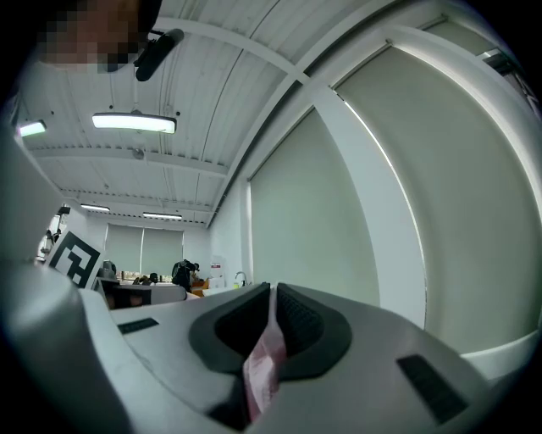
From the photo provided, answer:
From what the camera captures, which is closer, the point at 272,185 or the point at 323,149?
the point at 323,149

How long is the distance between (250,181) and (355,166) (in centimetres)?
187.5

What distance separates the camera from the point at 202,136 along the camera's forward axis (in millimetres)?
1593

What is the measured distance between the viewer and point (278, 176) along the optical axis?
4.887 ft

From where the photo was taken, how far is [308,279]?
966 mm

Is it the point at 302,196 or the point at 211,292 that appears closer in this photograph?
the point at 302,196

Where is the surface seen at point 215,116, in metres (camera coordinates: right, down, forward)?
(-0.756, -1.375, 1.332)

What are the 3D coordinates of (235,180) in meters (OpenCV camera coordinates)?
(-0.736, -0.807, 2.434)

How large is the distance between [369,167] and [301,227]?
0.70 meters

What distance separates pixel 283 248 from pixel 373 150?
42.91 inches

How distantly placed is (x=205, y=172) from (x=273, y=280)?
6.930 feet

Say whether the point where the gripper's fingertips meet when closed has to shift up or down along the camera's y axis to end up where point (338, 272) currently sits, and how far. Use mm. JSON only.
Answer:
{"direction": "down", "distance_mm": 294}

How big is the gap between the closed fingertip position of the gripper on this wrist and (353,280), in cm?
82.1

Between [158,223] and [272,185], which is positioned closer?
[272,185]

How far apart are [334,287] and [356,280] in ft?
0.57

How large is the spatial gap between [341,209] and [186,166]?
2377 millimetres

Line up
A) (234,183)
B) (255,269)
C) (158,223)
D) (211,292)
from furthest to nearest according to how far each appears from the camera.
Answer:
(158,223) > (234,183) > (255,269) > (211,292)

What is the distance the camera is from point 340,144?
699mm

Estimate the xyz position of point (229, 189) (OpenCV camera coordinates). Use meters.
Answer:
(-0.969, -0.704, 2.771)

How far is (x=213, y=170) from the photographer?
214.7 cm

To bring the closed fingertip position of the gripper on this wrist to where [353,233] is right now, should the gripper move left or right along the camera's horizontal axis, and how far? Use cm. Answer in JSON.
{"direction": "right", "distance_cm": 51.1}

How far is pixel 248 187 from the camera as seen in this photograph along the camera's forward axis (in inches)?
87.09

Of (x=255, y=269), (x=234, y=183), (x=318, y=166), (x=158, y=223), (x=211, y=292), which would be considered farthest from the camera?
(x=158, y=223)

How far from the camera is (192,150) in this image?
70.13 inches

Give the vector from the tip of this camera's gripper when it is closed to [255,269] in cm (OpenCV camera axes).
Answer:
(-23.9, 64.4, 162.3)

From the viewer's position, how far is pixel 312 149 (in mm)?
1059

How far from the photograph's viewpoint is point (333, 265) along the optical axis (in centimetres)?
80.6
